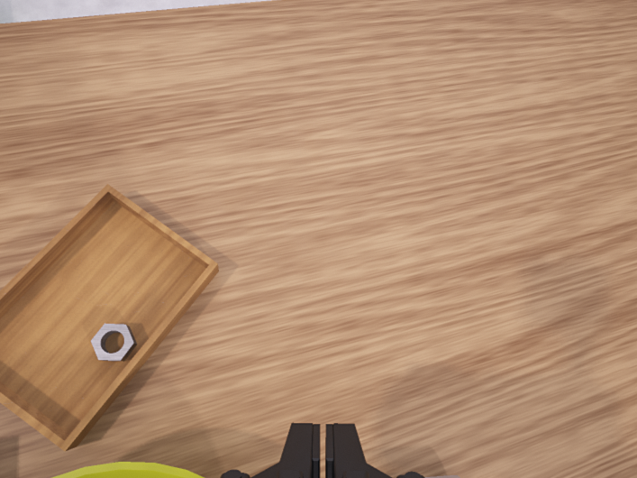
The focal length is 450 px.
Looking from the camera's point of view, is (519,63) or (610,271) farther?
(519,63)

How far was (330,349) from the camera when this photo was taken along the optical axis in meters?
0.280

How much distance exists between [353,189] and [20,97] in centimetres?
22.6

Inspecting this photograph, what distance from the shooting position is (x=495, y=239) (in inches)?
12.76

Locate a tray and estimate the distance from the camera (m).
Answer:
(81, 298), 0.261 m

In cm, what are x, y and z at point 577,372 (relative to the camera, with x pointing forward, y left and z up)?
(30.4, -17.3, -8.9)

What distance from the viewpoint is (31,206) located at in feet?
0.900

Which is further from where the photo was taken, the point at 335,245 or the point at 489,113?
the point at 489,113

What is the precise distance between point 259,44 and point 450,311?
0.237 meters

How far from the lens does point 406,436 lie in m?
0.272

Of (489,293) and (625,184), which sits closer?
(489,293)

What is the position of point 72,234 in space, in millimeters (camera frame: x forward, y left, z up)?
(261, 141, 3)

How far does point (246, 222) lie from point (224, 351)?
0.082m

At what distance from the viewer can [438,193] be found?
12.89 inches

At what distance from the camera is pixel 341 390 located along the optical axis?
274mm

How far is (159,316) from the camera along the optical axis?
0.265m

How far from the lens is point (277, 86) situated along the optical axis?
331 mm

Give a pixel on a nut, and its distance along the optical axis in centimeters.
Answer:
(104,335), 24.9 centimeters

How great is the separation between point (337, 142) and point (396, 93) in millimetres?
67
